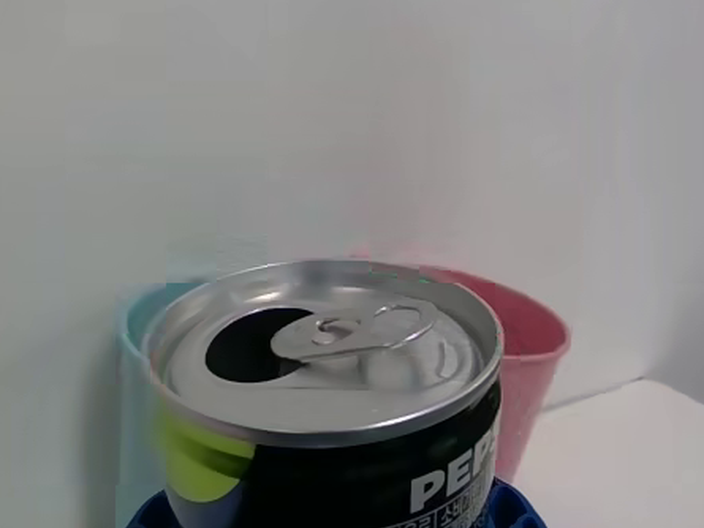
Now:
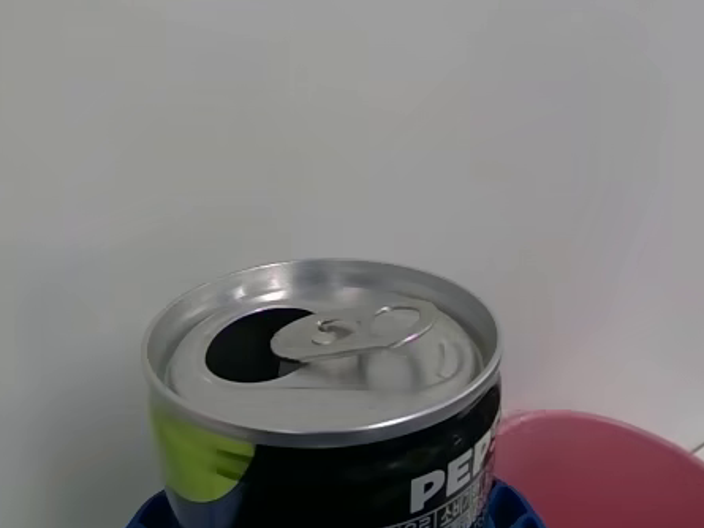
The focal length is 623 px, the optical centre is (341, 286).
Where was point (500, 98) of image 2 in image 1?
[348, 27]
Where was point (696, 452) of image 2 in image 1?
[601, 393]
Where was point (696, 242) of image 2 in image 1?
[529, 167]
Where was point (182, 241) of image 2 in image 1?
[179, 67]
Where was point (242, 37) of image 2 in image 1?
out of view
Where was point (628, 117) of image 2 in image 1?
[441, 56]
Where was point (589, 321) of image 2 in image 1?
[446, 204]
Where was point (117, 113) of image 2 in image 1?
out of view
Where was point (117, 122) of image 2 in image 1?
[154, 2]
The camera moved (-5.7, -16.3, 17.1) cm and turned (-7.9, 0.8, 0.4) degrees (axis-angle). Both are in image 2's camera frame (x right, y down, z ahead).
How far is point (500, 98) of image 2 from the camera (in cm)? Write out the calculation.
Match in image 1: (348, 27)
Lens distortion: small
Corrected for the turn = (348, 27) rotated by (7.9, -0.8, -0.4) degrees = (337, -81)
Shift in y = -81 - 98 = -179 px
Pixels from centre = -81 - 286 = -367 px
Depth = (focal length * move down - pixels from centre * move ahead) / shift = (623 * (-16.3) - (-367) * 17.1) / (-179) = (-10154.9 - (-6275.7)) / (-179) = -3879.2 / (-179) = 21.7 cm
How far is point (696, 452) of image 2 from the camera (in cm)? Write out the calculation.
Match in image 1: (601, 393)
Lens distortion: small
Corrected for the turn = (601, 393) rotated by (7.9, -0.8, -0.4) degrees = (588, 304)
Shift in y = 304 - 452 = -148 px
Pixels from centre = 304 - 286 = 18 px
Depth = (focal length * move down - pixels from centre * move ahead) / shift = (623 * (-16.3) - 18 * 17.1) / (-148) = (-10154.9 - 307.8) / (-148) = -10462.7 / (-148) = 70.7 cm
